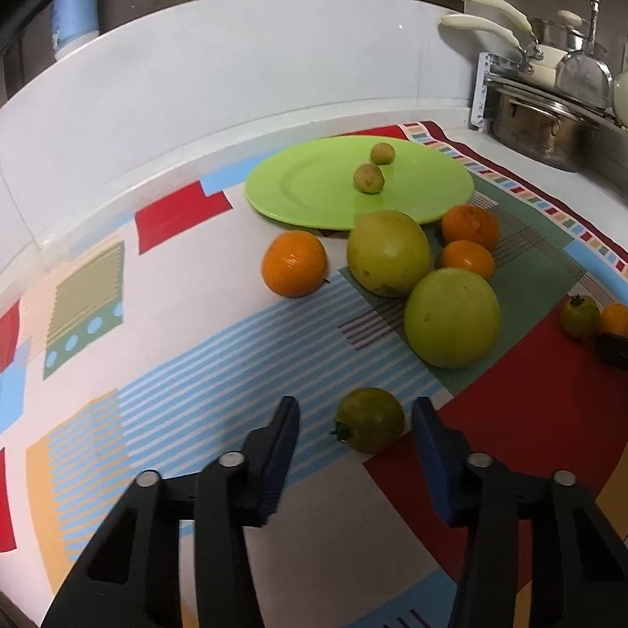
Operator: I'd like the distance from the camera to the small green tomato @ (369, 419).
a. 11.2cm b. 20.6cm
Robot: a
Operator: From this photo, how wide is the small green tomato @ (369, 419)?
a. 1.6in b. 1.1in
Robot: b
